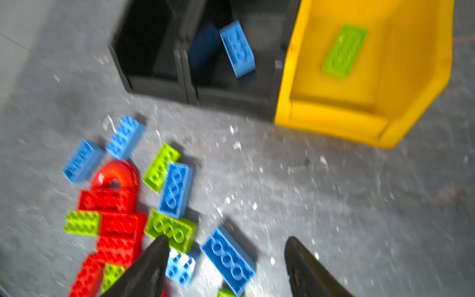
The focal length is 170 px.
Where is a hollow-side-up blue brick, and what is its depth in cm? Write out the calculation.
Location: (178, 180)
Edge pixels: (162, 187), (189, 193)
Apparent span = √((189 − 162)² + (193 − 187)²) = 28 px
Physical span ≈ 3.9 cm
Depth = focal length × physical span ÷ apparent span = 170 × 3.9 ÷ 28 = 23.7 cm
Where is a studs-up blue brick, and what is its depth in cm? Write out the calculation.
Location: (240, 54)
Edge pixels: (228, 24), (247, 72)
Apparent span = √((247 − 228)² + (72 − 24)²) = 52 px
Physical span ≈ 7.2 cm
Depth = focal length × physical span ÷ apparent span = 170 × 7.2 ÷ 52 = 23.5 cm
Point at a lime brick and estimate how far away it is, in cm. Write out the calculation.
Location: (155, 175)
Edge pixels: (149, 186), (173, 148)
Apparent span = √((173 − 149)² + (186 − 148)²) = 45 px
Physical span ≈ 6.6 cm
Depth = focal length × physical span ÷ apparent span = 170 × 6.6 ÷ 45 = 24.9 cm
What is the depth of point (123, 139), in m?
0.271
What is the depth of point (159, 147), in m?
0.275
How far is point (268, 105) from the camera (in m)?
0.190
